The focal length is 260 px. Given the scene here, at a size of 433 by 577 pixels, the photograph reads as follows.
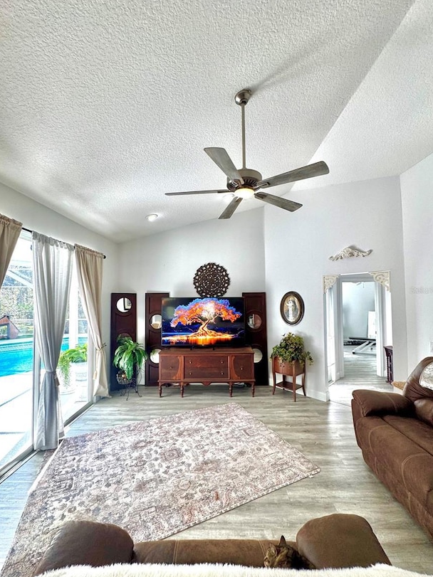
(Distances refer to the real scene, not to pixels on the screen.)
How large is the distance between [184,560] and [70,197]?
10.9 ft

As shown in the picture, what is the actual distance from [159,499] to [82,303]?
280 cm

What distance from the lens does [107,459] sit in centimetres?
262

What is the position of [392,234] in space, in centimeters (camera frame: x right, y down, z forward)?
(258, -80, 374)

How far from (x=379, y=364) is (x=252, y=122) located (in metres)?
5.43

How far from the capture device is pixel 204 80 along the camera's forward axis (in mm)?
1749

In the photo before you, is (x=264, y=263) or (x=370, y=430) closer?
(x=370, y=430)

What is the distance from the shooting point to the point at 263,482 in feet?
7.31

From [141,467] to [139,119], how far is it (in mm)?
3099

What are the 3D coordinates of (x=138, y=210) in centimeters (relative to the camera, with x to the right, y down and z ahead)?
(-116, -116, 382)

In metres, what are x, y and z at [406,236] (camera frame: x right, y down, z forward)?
(2.71, -0.74, 3.63)

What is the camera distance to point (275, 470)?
7.81ft

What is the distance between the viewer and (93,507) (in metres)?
1.98

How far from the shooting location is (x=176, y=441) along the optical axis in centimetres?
295

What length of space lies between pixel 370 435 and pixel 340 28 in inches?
117

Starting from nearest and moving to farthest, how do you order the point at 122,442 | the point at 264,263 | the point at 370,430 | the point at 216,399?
the point at 370,430
the point at 122,442
the point at 216,399
the point at 264,263

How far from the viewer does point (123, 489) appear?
2182mm

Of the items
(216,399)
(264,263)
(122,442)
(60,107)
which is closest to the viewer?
(60,107)

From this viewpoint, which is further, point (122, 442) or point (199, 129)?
point (122, 442)

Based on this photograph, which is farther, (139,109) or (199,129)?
(199,129)

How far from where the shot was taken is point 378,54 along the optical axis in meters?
1.83

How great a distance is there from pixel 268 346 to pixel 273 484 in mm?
2832

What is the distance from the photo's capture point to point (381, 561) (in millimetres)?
905
